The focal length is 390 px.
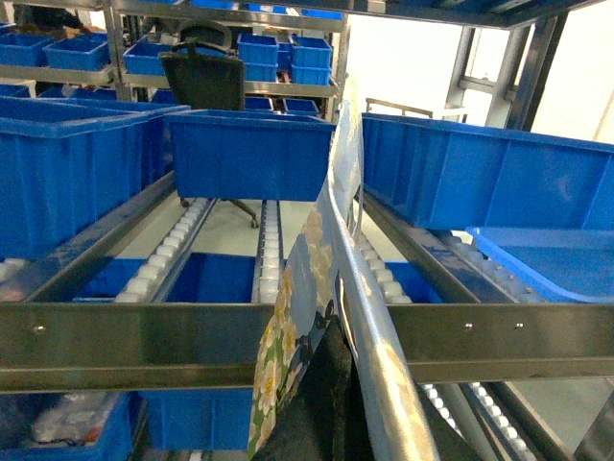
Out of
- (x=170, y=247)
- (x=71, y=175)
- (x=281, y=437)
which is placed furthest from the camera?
(x=170, y=247)

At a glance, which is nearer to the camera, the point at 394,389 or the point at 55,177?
the point at 394,389

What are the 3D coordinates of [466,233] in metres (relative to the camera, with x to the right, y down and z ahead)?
(0.250, -0.003, 0.627)

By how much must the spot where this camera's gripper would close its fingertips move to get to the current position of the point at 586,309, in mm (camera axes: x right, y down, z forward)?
(295, 60, 323)

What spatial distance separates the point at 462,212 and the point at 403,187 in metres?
0.121

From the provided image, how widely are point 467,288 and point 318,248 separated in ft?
1.295

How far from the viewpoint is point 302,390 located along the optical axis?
70mm

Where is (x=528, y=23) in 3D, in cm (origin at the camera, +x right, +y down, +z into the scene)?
(59.7, -59.2, 106.6)

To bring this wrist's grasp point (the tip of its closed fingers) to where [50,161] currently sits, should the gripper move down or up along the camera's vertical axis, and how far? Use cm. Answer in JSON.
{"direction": "up", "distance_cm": 11.0}

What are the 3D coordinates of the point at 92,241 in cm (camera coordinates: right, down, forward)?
(-29.8, 0.8, 51.3)

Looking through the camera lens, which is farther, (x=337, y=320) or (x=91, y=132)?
(x=91, y=132)

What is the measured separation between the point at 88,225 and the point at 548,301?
0.607 m

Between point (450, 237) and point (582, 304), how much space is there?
0.231 meters

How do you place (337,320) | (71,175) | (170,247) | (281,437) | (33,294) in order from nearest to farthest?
(281,437) → (337,320) → (33,294) → (71,175) → (170,247)

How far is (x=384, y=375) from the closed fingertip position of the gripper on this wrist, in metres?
0.033

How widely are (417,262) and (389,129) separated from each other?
328 millimetres

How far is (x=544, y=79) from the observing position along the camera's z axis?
3.351 feet

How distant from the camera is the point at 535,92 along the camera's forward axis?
3.409 ft

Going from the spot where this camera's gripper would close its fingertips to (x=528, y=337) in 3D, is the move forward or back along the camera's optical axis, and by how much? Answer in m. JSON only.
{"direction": "forward", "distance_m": 0.318}

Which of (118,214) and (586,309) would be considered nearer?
(586,309)

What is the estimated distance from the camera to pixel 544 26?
0.999 m

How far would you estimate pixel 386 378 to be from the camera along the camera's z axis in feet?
0.222

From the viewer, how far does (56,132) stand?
450 millimetres

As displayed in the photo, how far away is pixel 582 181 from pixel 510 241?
0.618ft

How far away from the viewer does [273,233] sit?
89.9cm

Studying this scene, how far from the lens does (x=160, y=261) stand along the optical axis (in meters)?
0.605

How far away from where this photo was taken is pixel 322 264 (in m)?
0.111
